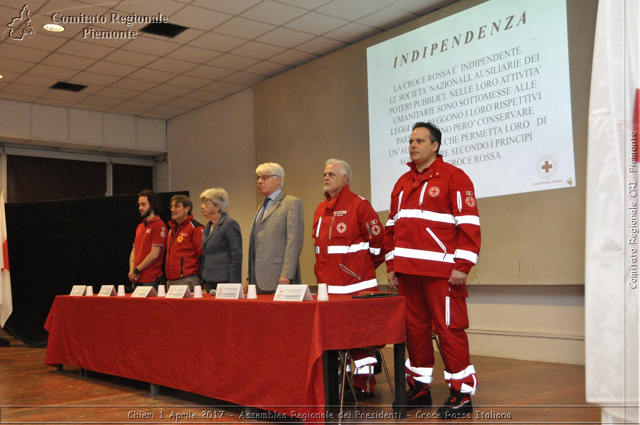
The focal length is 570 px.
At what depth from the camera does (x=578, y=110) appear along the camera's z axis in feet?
13.7

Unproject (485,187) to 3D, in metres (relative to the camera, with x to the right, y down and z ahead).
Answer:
(1.39, -0.21, 4.77)

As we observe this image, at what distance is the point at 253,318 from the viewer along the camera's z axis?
8.74 ft

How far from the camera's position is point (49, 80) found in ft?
23.9

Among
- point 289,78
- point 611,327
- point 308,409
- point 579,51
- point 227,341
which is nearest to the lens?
point 611,327

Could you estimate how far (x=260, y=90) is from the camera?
743 cm

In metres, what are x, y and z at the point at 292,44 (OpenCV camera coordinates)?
(-0.30, -1.83, 6.18)

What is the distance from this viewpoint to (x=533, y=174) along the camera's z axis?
4.42 m

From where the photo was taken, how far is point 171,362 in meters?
3.18

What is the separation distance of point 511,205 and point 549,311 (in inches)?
34.5

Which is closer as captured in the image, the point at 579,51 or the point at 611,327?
the point at 611,327

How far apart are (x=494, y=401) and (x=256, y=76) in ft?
17.5

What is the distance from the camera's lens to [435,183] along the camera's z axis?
279 centimetres

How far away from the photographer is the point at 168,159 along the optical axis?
31.1 feet

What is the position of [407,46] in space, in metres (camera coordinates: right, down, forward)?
(0.84, -1.60, 5.47)

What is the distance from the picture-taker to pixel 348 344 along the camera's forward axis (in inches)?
96.9

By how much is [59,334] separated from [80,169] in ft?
18.0

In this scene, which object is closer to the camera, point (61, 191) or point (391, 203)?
point (391, 203)

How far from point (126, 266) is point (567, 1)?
5.06 m

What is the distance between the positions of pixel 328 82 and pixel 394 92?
3.55 ft

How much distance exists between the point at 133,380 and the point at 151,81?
451cm

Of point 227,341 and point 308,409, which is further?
point 227,341

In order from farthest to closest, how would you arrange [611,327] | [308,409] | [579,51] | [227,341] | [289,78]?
1. [289,78]
2. [579,51]
3. [227,341]
4. [308,409]
5. [611,327]
